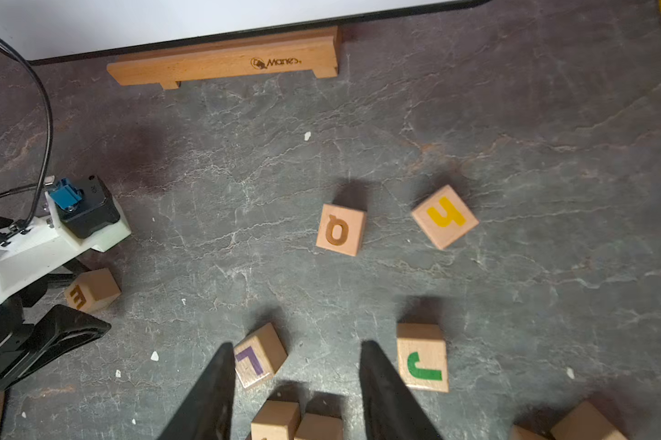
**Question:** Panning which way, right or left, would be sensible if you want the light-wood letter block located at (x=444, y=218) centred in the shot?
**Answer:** right

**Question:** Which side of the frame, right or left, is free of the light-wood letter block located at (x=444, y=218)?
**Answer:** left

